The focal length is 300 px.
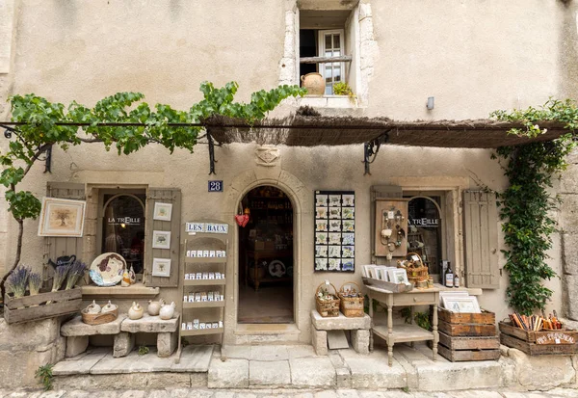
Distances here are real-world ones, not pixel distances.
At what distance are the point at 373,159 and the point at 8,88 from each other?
5398 mm

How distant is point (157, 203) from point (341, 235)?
2.68m

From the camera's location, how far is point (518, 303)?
444 centimetres

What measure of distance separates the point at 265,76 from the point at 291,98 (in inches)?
20.1

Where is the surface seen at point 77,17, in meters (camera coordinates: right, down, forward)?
(-3.18, -2.72, 4.55)

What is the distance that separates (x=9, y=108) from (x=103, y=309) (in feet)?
10.7

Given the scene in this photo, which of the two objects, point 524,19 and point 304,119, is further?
point 524,19

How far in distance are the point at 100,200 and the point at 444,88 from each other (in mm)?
5529

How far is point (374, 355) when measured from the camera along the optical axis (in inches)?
159

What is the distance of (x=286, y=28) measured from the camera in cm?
460

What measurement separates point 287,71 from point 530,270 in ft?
15.1

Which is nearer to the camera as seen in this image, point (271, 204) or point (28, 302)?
point (28, 302)

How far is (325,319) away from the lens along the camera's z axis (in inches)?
157

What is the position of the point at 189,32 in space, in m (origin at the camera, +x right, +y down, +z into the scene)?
(-1.51, -2.53, 4.59)

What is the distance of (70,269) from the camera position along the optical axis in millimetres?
3930

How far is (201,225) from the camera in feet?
13.5

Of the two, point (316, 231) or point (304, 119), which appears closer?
point (304, 119)

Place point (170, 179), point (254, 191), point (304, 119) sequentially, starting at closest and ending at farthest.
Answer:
1. point (304, 119)
2. point (170, 179)
3. point (254, 191)

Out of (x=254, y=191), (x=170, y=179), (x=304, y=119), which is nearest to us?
(x=304, y=119)

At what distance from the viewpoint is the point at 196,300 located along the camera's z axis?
3.93 m

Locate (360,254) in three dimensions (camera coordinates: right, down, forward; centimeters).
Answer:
(107, 83, 449)

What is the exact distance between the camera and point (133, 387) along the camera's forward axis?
11.6ft

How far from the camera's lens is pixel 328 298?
4.15 metres
